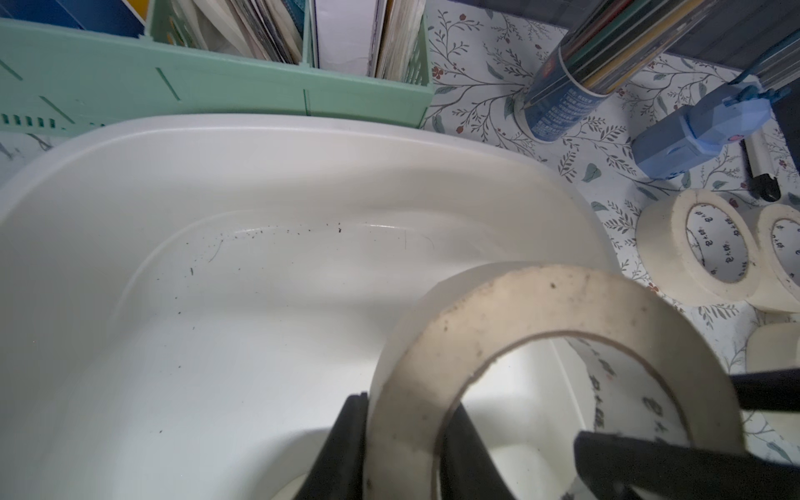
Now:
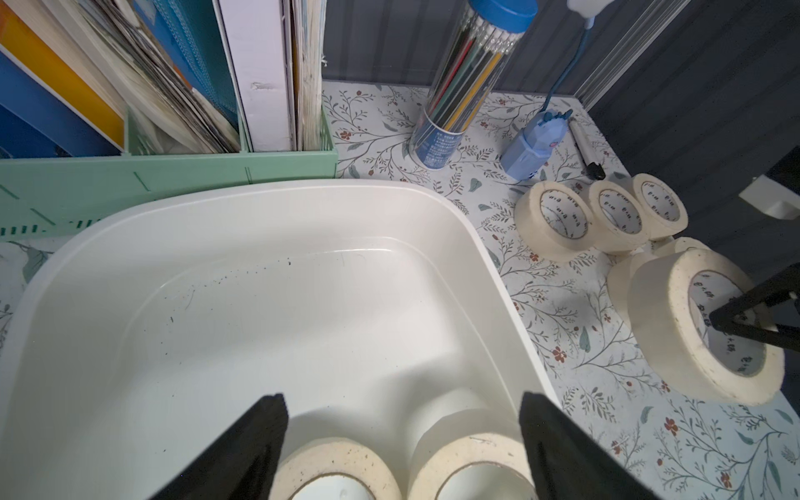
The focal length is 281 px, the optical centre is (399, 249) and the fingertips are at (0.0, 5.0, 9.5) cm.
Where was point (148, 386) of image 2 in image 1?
[154, 345]
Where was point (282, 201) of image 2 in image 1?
[346, 147]
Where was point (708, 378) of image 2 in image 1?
out of view
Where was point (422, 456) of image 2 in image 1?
out of view
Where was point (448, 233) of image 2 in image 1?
[560, 236]
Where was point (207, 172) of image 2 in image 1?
[253, 87]
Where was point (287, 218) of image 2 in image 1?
[347, 173]
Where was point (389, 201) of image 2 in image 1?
[488, 175]
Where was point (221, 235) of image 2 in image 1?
[260, 179]
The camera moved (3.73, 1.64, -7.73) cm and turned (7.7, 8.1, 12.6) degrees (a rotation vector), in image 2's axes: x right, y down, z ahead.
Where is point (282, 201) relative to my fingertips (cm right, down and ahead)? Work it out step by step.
In image 1: (346, 147)
Lens distortion: small
Without the rotation = (346, 147) rotated by (-7.7, -8.1, -12.6) degrees = (289, 203)
Disparity in x = 289 - 282 = 7 px, too small to triangulate
Estimated depth ~ 24.7 cm
Right of the camera ~ -10.3 cm
Down from the camera ~ -4.0 cm
From the fingertips = (right, down, depth) - fingertips = (-10.3, -4.0, 24.7) - (0.0, 5.0, 9.5) = (-10.3, -9.0, 15.2) cm
Between the fingers? no
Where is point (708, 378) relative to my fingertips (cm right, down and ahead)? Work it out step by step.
In image 1: out of view, so can't triangulate
Estimated depth ~ 21.4 cm
Right of the camera ~ 23.7 cm
Down from the camera ~ 9.2 cm
From the fingertips = (right, down, depth) - fingertips = (23.7, 9.2, 21.4) - (0.0, 5.0, 9.5) = (23.7, 4.2, 11.9) cm
Between the fingers? no
